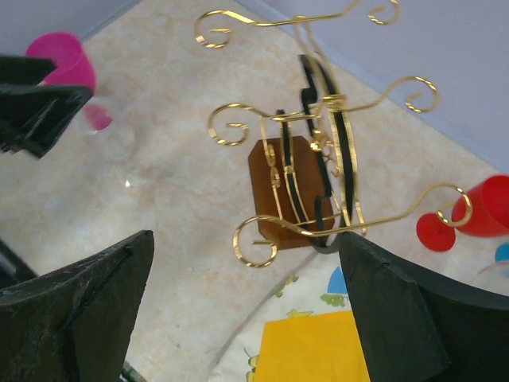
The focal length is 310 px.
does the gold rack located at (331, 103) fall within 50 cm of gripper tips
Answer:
Yes
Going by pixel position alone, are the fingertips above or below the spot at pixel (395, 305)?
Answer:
Above
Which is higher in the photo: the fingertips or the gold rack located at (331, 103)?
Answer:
The gold rack located at (331, 103)
